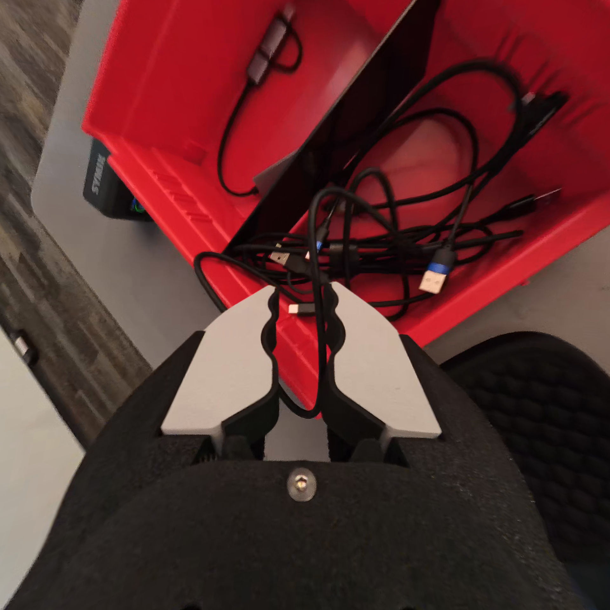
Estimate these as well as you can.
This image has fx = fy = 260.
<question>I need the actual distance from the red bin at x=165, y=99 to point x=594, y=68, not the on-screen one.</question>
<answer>about 27.1 centimeters</answer>
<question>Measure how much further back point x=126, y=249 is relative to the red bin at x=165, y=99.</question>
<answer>about 13.6 centimeters</answer>
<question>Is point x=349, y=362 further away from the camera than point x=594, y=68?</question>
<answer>no</answer>
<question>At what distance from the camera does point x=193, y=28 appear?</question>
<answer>about 18.9 centimeters</answer>
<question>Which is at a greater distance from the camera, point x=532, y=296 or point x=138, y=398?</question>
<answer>point x=532, y=296</answer>
